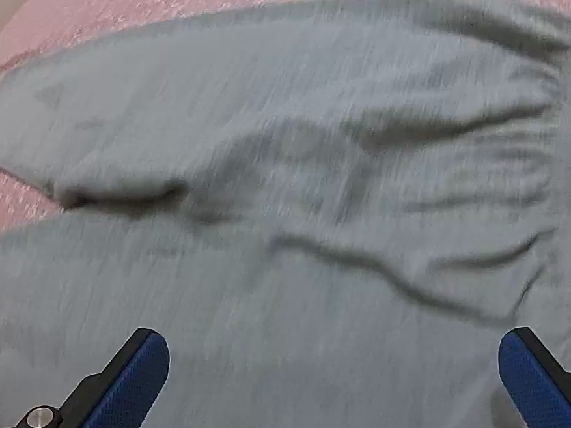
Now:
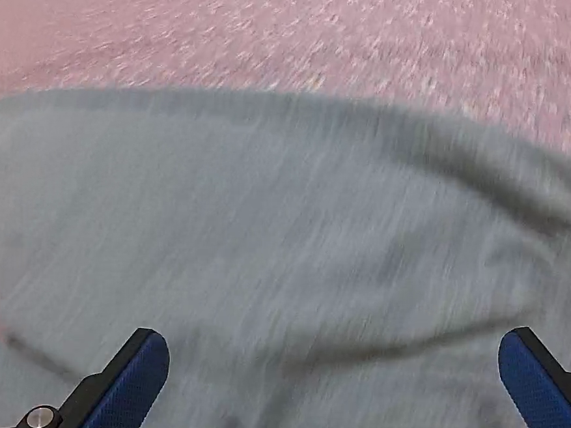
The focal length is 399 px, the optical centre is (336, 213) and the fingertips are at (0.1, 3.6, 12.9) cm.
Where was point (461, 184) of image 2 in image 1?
[478, 35]
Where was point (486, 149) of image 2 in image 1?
[491, 10]
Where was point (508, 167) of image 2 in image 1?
[509, 18]
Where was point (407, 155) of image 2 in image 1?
[434, 21]
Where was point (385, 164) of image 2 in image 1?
[418, 29]
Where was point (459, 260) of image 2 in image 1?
[484, 79]
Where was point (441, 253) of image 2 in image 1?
[467, 77]
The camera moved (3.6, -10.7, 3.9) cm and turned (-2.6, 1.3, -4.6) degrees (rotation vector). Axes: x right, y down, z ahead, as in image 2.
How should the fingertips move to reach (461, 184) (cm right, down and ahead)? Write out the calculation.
Same point in image 1: (478, 35)
Lens distortion: too large to triangulate
Estimated depth ≈ 18.9 cm
Right of the camera ≈ 6.2 cm
Down from the camera ≈ -1.4 cm
From the fingertips = (right, down, depth) - fingertips = (6.2, -1.4, 18.9) - (0.1, 3.6, 12.9) = (6.1, -5.0, 6.0) cm
Would closing now pinch that exact spot? no
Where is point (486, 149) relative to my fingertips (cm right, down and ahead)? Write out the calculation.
Same point in image 1: (491, 10)
Lens distortion: too large to triangulate
Estimated depth ≈ 18.4 cm
Right of the camera ≈ 7.4 cm
Down from the camera ≈ -3.2 cm
From the fingertips = (right, down, depth) - fingertips = (7.4, -3.2, 18.4) - (0.1, 3.6, 12.9) = (7.3, -6.8, 5.5) cm
Would closing now pinch that exact spot? no
